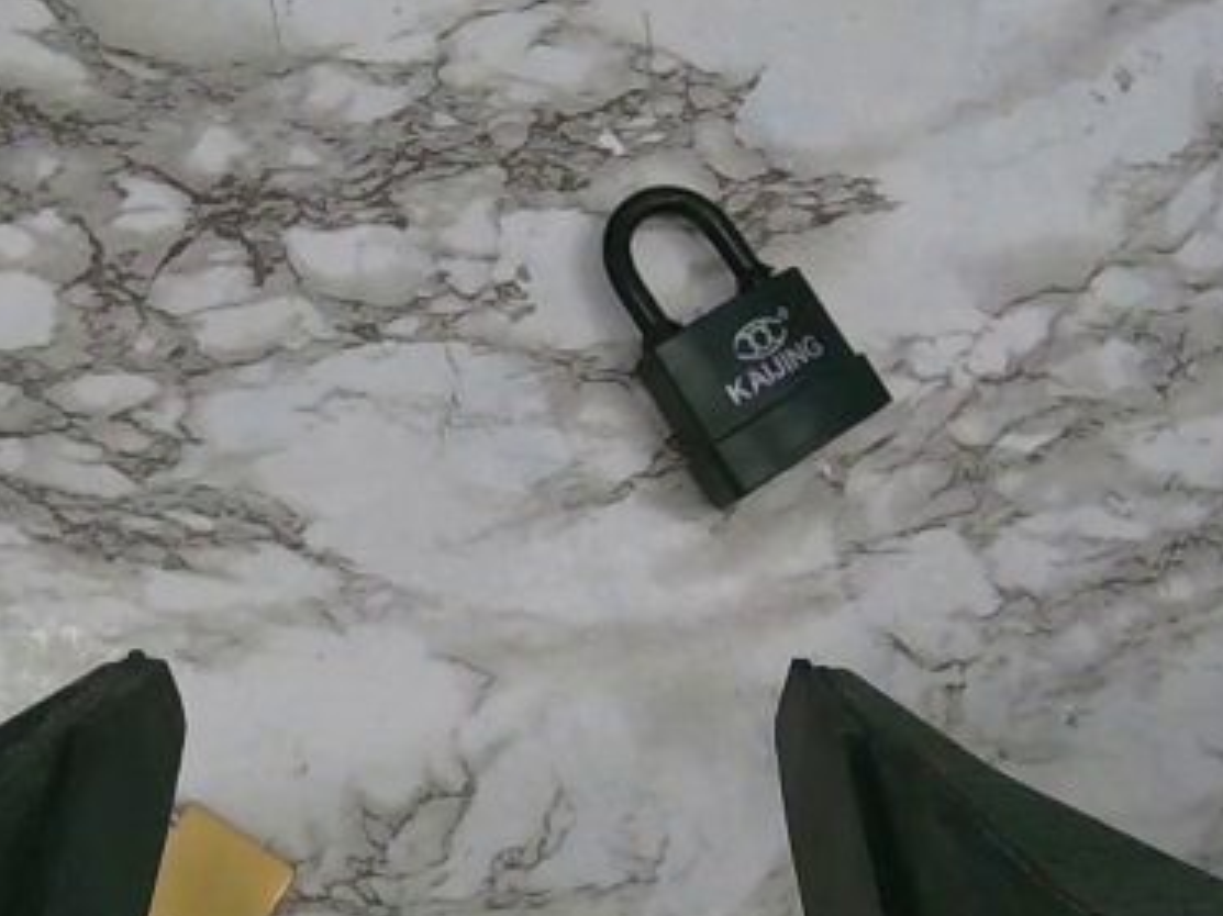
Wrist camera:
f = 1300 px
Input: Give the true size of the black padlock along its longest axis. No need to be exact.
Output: 9 centimetres
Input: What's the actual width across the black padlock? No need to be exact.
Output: 5 centimetres
